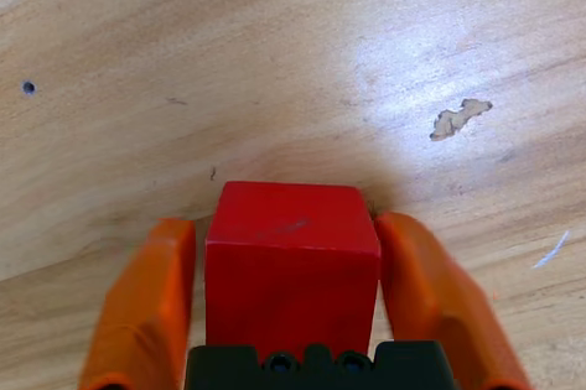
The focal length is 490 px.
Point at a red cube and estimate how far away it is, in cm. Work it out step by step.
Pixel: (293, 249)
Edges: (206, 271), (378, 271)
Size in the image = 378 - 206 = 172 px
Actual size ~ 3.8 cm
Depth = focal length * actual size / size in the image = 490 * 3.8 / 172 = 10.8 cm
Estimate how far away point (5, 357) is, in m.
0.180
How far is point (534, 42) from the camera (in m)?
0.125
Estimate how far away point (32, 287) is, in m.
0.167
